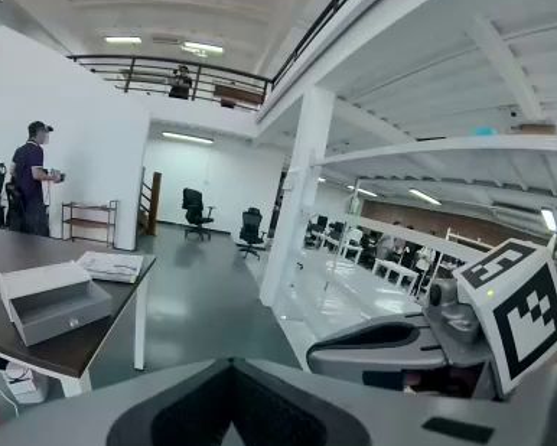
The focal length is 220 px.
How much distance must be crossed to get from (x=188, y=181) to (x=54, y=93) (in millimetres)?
3379

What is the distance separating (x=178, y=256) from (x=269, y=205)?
10.281 ft

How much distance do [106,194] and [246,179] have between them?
354.9 cm

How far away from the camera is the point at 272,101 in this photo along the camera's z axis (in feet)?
11.470

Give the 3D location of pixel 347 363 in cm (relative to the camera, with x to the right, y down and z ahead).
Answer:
(5.4, 9.9, 14.1)

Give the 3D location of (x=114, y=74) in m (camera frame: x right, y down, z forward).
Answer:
(-3.238, -3.382, 3.435)

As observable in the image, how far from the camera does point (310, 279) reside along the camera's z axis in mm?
2264

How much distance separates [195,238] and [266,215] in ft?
6.810

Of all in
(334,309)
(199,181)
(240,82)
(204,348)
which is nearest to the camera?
(204,348)

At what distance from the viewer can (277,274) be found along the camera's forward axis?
236.1cm

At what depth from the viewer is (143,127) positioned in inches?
101.17

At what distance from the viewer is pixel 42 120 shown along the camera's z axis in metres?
1.854

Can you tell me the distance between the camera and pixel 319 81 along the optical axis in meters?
2.073

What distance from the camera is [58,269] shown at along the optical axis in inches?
17.14

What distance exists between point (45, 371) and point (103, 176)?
9.873 ft

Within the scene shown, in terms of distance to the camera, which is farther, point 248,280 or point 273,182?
point 273,182

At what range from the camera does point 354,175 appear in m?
2.246

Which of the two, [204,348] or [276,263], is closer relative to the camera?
[204,348]

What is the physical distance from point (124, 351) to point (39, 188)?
195.5 centimetres

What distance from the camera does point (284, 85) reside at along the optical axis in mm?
2861

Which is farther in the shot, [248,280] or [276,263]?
[248,280]

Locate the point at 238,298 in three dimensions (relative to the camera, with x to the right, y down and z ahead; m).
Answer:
(-0.442, 0.872, 2.394)

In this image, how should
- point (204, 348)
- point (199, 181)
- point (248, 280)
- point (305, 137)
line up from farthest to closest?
point (199, 181)
point (248, 280)
point (305, 137)
point (204, 348)
